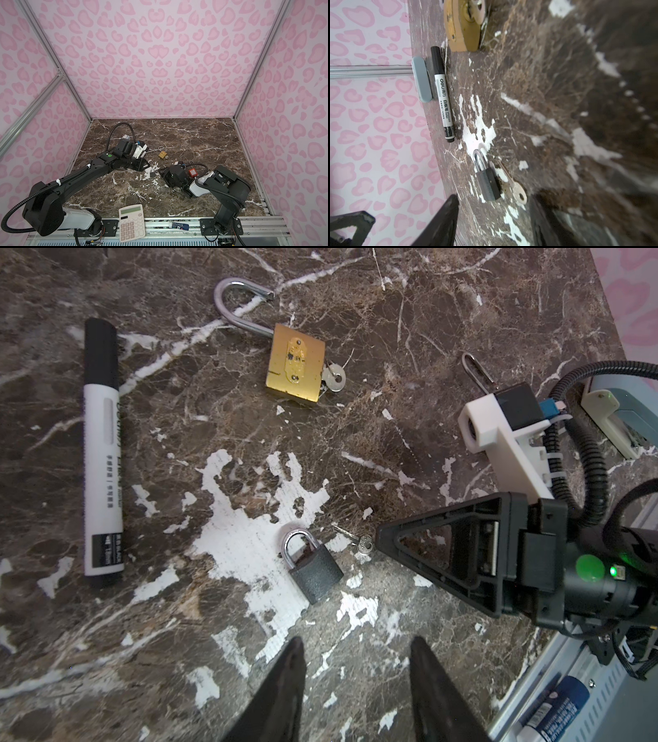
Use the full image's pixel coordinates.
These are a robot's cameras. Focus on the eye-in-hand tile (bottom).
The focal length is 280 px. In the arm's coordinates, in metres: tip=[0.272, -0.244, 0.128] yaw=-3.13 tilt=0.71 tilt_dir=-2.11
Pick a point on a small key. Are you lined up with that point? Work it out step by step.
Small key: pixel (358, 539)
Where the gripper would land if lowered vertically: (285, 589)
Gap right in the picture ≈ 0.059 m
Gap up in the picture ≈ 0.032 m
Picture right, in the arm's axes = (cos(yaw), sin(yaw)) = (cos(-3.13), sin(-3.13)) = (-1.000, -0.012)
Picture up, in the arm's axes = (-sin(yaw), cos(yaw)) = (0.012, -1.000)
Move = gap right × picture right + gap up × picture up = 0.059 × (-1.000, -0.012) + 0.032 × (0.012, -1.000) = (-0.059, -0.033) m
Target = tip + move = (0.272, -0.244) + (-0.059, -0.033) = (0.213, -0.277) m
Distance to move = √((-0.059)² + (-0.033)²) = 0.068 m
Lined up (within 0.02 m)? 0.068 ≥ 0.02, so no
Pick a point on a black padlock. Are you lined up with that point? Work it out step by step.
Black padlock: pixel (315, 566)
Where the gripper would land if lowered vertically: (285, 589)
Gap right in the picture ≈ 0.018 m
Gap up in the picture ≈ 0.015 m
Picture right, in the arm's axes = (cos(yaw), sin(yaw)) = (cos(-3.13), sin(-3.13)) = (-1.000, -0.012)
Picture up, in the arm's axes = (-sin(yaw), cos(yaw)) = (0.012, -1.000)
Move = gap right × picture right + gap up × picture up = 0.018 × (-1.000, -0.012) + 0.015 × (0.012, -1.000) = (-0.018, -0.015) m
Target = tip + move = (0.272, -0.244) + (-0.018, -0.015) = (0.254, -0.259) m
Distance to move = √((-0.018)² + (-0.015)²) = 0.023 m
Lined up (within 0.02 m)? 0.023 ≥ 0.02, so no
